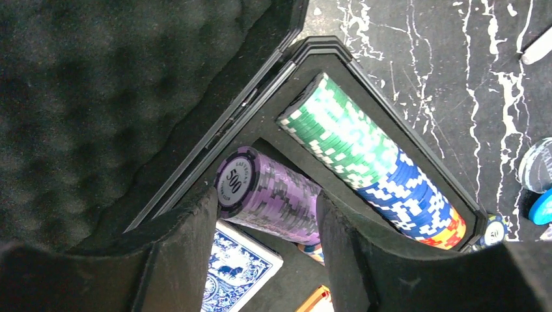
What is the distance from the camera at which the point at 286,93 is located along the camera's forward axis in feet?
0.520

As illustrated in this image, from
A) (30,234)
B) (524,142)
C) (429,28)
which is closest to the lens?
(30,234)

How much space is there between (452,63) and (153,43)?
229mm

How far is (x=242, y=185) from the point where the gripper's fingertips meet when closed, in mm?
15

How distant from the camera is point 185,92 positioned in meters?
0.147

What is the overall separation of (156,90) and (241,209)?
0.072 meters

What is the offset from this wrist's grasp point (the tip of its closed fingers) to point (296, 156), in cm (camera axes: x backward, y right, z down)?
(-2.0, 1.8, -1.9)

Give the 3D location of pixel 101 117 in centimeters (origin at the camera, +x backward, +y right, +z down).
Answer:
(-12.9, -7.8, -1.9)

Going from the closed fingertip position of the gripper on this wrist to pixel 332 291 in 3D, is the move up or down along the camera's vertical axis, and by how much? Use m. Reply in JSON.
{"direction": "down", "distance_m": 0.032}

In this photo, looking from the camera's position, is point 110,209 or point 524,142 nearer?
point 110,209

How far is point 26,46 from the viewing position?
0.099m

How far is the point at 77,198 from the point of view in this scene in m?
0.145

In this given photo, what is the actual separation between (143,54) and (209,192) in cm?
6.8

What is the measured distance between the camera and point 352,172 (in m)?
0.166

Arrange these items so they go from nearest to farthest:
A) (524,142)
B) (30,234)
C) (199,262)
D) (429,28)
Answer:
1. (199,262)
2. (30,234)
3. (429,28)
4. (524,142)

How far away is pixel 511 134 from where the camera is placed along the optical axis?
0.864ft

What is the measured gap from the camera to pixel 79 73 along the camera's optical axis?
113 millimetres

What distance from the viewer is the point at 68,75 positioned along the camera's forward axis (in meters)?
0.112

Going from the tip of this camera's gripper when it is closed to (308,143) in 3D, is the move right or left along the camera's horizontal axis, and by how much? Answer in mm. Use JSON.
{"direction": "right", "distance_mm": 23}

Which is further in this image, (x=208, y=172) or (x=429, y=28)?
(x=429, y=28)

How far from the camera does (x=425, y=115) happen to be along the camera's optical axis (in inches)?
9.39

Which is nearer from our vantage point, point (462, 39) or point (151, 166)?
point (151, 166)

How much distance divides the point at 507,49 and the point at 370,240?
0.262 meters

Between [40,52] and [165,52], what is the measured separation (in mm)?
47

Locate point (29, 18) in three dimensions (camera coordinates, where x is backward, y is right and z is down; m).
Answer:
(-0.095, -0.082, -0.048)

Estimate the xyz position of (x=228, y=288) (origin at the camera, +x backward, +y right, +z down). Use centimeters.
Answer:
(-17.9, -2.7, 8.3)

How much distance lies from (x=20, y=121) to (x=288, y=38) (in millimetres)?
123
